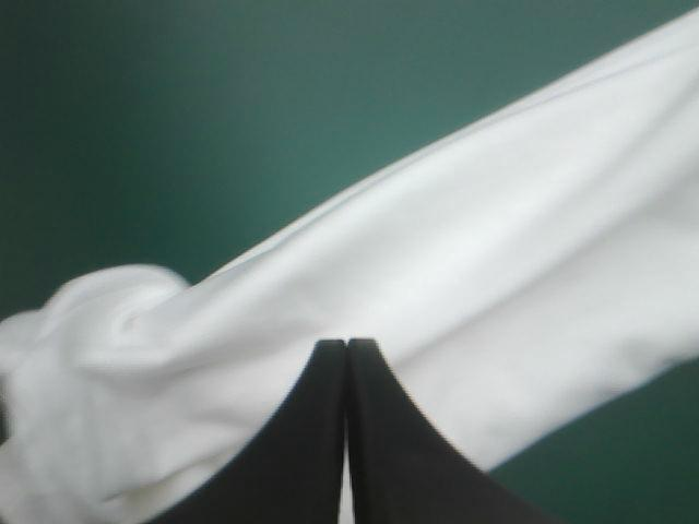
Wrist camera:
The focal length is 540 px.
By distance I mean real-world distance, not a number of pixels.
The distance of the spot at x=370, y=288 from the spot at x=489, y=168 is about 7.8 centimetres.
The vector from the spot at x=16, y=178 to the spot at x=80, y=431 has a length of 12.0 centimetres.
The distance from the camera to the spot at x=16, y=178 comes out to 25.5 centimetres.
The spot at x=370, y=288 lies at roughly 24.4 centimetres from the camera.
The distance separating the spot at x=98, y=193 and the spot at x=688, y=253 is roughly 27.2 centimetres.
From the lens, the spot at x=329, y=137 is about 25.9 centimetres away.
